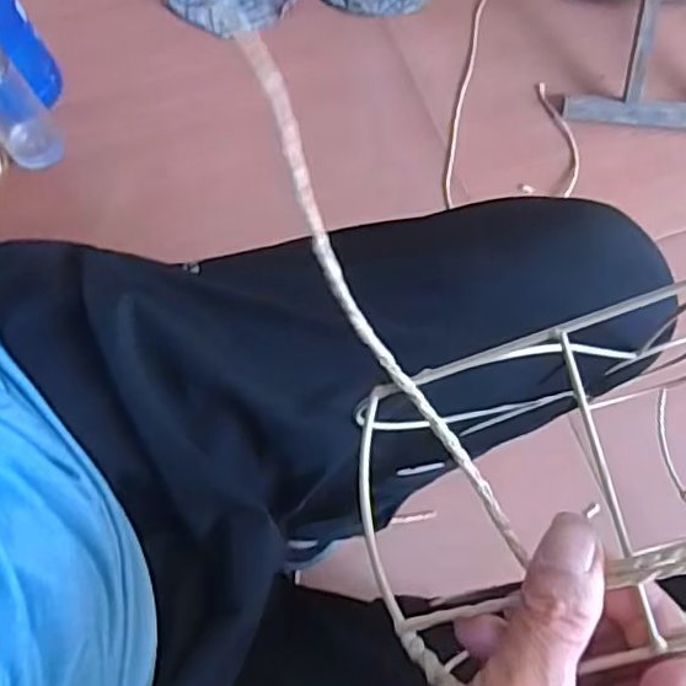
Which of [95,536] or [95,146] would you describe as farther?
[95,146]

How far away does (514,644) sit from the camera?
235 millimetres

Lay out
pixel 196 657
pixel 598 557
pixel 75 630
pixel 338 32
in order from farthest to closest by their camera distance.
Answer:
pixel 338 32 → pixel 196 657 → pixel 75 630 → pixel 598 557

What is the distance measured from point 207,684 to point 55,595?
0.256ft

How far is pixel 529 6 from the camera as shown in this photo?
0.984 metres

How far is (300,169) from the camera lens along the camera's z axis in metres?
0.304

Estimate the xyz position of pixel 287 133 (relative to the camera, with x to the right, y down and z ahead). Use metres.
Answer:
(-0.023, -0.090, 0.307)

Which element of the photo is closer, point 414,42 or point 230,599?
point 230,599

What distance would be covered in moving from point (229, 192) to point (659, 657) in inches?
32.12

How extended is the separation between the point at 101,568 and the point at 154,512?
44 mm

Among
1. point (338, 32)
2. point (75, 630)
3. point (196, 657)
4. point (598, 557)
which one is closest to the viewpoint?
point (598, 557)

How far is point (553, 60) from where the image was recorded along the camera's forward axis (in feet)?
3.125

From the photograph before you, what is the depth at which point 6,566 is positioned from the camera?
0.316m

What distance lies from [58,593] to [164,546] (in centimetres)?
7.0

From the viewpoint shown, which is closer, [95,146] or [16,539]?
[16,539]

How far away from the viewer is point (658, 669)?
0.776ft

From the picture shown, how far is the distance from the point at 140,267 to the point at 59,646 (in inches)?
6.82

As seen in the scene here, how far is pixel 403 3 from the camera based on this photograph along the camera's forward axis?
3.248ft

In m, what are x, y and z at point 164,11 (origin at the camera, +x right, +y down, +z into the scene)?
(-0.249, -0.467, 1.017)

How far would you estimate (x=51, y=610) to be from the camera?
31.7 centimetres

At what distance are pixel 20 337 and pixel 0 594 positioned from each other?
130 millimetres

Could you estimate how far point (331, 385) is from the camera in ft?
1.206

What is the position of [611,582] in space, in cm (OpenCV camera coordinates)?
(9.1, 8.0, 24.7)
